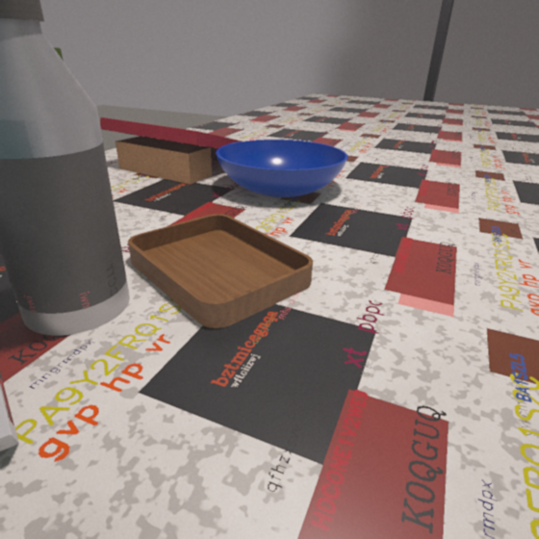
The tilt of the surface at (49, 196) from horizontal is 90°.
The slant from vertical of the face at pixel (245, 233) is 1°.
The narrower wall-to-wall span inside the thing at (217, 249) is 85mm.
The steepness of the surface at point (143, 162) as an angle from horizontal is 90°.
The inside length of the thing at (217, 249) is 114mm.
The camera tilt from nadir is 61°.
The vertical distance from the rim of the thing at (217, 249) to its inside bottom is 14mm.
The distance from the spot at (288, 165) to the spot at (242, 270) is 261mm.
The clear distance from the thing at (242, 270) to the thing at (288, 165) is 72mm.
